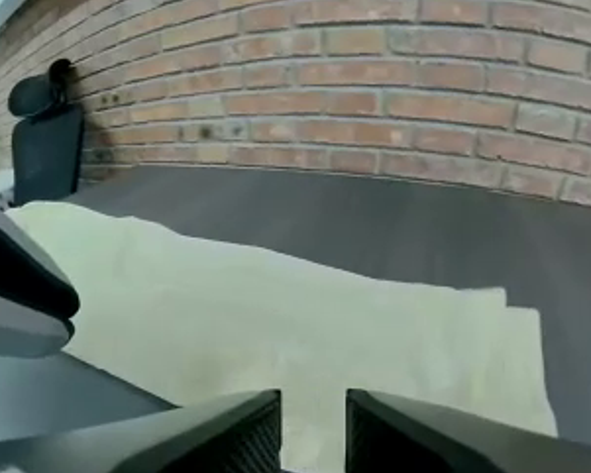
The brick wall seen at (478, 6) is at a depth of 37.3 cm.
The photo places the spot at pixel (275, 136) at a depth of 64.2 cm.
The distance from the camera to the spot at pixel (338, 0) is 46.1 cm.
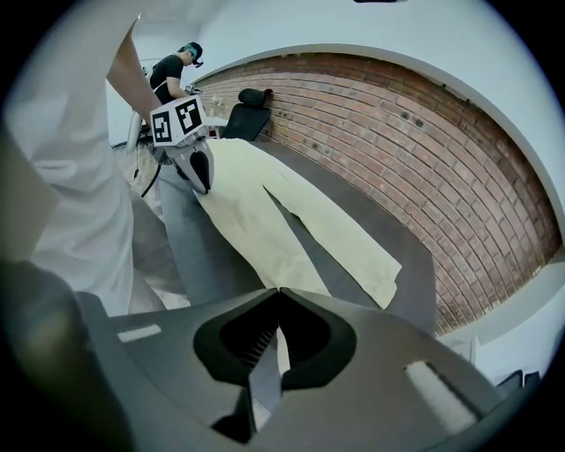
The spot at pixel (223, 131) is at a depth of 104.4 cm.
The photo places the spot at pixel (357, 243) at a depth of 32.5 cm.
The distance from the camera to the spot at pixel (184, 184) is 31.6 cm.
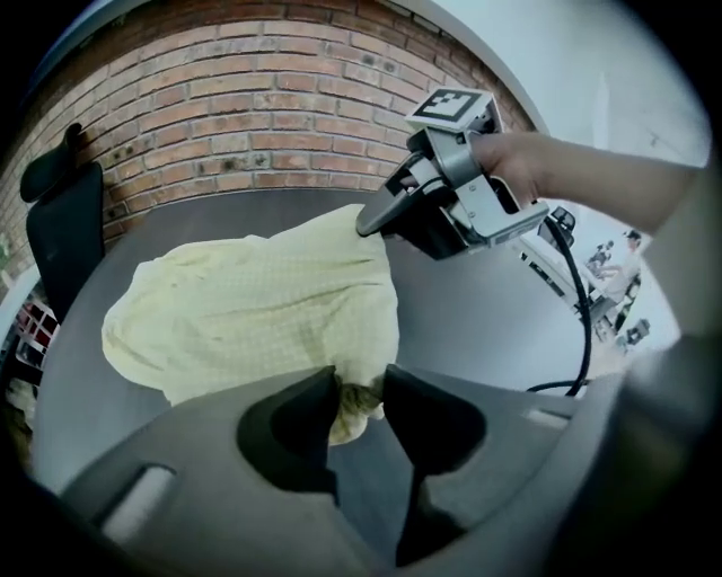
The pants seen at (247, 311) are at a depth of 14.0 cm.
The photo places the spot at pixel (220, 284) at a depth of 14.7 cm.
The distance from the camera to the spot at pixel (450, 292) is 25.8 cm.
